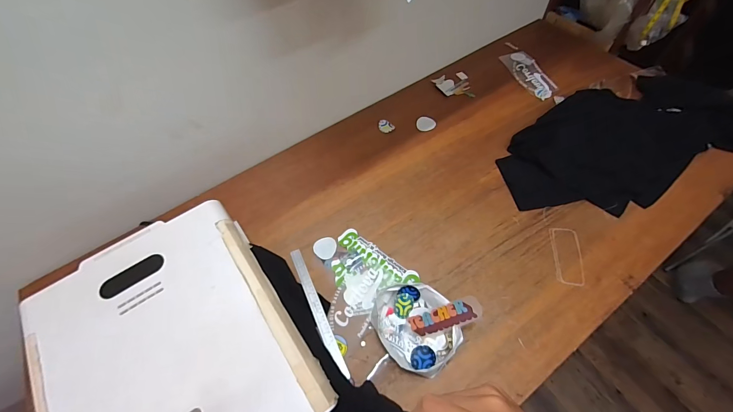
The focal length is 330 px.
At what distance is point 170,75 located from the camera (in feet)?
2.308

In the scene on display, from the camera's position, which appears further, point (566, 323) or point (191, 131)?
point (191, 131)

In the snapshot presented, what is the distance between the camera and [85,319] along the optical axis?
0.602 meters

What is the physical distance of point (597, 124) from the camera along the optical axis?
40.52 inches

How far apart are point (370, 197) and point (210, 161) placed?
0.464 meters

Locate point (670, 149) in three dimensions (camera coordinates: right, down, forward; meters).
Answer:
(0.913, -0.170, 0.979)

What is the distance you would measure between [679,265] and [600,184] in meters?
1.016

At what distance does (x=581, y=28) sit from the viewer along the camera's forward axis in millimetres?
1309

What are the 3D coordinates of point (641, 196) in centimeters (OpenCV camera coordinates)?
(74.4, -2.4, 88.2)

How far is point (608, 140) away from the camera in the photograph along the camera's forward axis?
3.279ft

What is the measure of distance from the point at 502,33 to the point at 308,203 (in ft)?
3.802

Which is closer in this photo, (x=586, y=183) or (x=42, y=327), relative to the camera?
(x=42, y=327)

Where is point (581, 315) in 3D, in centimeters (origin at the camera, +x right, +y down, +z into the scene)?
(48.8, 25.0, 74.2)

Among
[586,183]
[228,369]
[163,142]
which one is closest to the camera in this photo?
[228,369]

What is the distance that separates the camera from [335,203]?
93.0 centimetres

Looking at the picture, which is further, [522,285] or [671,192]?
[671,192]

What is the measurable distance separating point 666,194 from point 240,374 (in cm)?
112.4

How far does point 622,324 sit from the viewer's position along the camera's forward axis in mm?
1475

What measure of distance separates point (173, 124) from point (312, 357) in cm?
63.7

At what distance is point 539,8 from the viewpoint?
1360 millimetres

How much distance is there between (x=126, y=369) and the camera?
0.553 m

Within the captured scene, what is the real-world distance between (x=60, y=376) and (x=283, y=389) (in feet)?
1.241

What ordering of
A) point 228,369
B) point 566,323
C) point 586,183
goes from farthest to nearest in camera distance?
point 586,183, point 566,323, point 228,369
